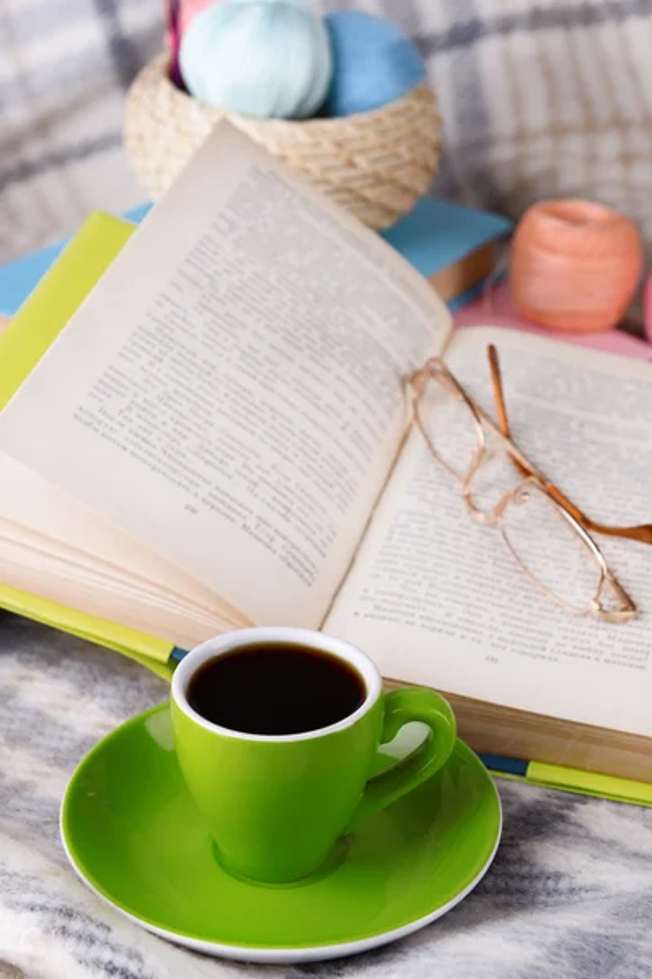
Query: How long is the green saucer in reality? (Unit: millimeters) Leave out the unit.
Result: 129
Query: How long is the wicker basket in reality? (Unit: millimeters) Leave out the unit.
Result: 135
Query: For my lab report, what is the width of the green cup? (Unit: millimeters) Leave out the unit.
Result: 81
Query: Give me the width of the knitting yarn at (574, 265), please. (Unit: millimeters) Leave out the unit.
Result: 64
